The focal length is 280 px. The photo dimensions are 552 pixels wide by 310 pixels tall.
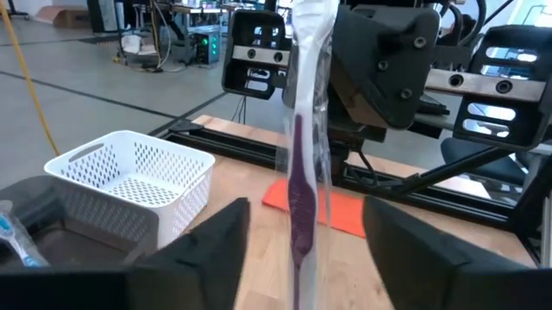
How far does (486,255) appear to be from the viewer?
0.062 meters

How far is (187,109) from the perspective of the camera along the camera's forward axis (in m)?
2.969

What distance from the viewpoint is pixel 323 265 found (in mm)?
392

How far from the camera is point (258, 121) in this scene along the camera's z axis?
2853 mm

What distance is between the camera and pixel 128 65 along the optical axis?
408.8 centimetres

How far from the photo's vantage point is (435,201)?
0.533 meters

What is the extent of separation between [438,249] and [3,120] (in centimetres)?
322.1

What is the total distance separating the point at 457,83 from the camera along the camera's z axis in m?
0.143

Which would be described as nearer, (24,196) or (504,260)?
(504,260)

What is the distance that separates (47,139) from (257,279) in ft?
8.179

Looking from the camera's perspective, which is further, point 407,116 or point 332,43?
point 407,116

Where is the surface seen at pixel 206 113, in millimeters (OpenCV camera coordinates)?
(-757, -471, 2943)

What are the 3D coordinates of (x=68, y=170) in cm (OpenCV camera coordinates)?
(-30.1, 1.8, 39.7)

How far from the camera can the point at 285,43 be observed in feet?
0.589

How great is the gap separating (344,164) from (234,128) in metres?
0.313

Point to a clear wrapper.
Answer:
(300, 164)

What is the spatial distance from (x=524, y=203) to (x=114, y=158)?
0.724 metres

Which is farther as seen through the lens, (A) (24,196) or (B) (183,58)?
(B) (183,58)
